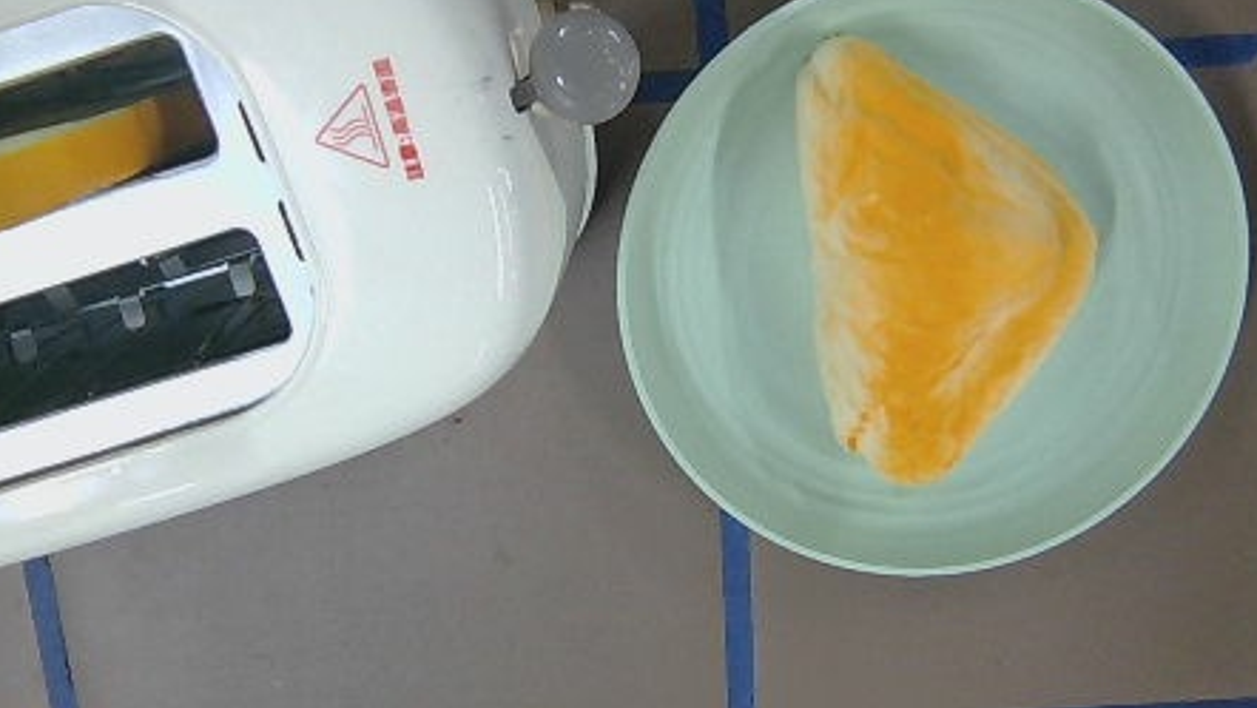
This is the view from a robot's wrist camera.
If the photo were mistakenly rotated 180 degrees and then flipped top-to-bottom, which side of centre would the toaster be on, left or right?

right

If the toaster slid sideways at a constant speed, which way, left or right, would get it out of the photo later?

right

